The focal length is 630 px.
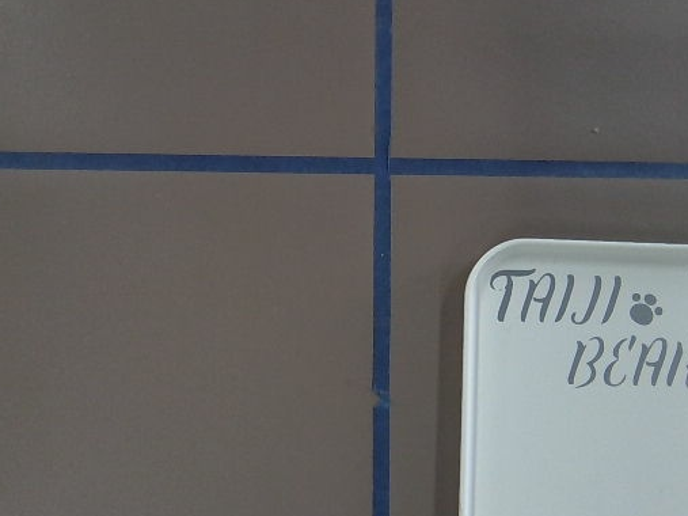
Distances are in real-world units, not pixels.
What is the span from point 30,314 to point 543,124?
0.318 m

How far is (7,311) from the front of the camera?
0.353 m

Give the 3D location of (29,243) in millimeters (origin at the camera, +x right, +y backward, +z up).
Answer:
(-180, -356, 8)

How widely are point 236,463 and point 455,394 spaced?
0.436 feet

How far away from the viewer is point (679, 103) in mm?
387

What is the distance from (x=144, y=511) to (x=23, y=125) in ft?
0.759

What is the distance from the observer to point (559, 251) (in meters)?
0.372

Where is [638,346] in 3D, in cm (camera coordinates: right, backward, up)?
(17.4, -37.6, -5.3)

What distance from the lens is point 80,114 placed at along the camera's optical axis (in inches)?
14.23

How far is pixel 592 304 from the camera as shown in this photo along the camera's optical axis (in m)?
0.375

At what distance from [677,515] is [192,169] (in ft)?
1.148

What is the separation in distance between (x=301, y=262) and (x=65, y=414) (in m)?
0.160

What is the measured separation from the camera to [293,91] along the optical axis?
37.1cm

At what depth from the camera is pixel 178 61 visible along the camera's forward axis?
0.367 metres

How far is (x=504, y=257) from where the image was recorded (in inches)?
14.52

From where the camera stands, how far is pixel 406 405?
1.202ft

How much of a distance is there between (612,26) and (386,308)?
0.217m

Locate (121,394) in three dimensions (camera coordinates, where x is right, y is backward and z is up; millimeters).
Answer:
(-127, -356, -78)
